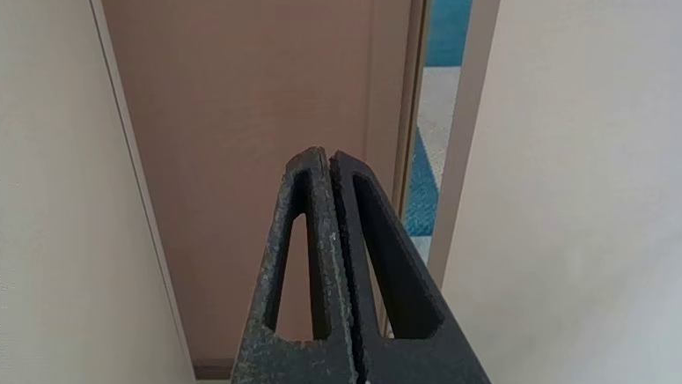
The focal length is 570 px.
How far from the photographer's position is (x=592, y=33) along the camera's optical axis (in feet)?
1.689

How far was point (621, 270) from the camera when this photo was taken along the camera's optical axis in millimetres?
694

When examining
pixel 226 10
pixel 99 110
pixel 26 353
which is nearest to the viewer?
pixel 26 353

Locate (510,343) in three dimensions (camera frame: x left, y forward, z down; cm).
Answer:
(-21.1, 74.2, 19.0)

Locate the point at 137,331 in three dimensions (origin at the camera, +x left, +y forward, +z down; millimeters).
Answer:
(213, 574, 146)

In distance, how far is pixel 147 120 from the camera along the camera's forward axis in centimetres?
70.6

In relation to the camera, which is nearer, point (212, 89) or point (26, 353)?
point (26, 353)

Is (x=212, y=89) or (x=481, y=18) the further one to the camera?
(x=212, y=89)

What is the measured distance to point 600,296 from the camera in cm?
71.4

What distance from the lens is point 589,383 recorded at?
2.663 ft

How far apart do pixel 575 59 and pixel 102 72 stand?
434 mm

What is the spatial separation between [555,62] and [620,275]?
30.4cm

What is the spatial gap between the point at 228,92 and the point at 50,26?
0.994 ft

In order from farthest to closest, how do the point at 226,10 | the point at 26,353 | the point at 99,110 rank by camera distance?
the point at 226,10 → the point at 99,110 → the point at 26,353

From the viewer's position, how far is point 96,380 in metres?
0.453

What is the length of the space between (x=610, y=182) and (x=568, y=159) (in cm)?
5.8

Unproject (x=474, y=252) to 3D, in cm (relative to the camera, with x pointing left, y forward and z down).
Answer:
(-14.5, 64.7, 6.6)

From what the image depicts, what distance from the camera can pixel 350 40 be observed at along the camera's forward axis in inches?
26.95

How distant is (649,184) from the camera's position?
0.620 metres

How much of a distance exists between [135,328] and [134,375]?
46mm

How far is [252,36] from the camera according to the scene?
66.5 cm

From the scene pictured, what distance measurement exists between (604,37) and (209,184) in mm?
505

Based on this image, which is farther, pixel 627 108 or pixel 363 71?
pixel 363 71
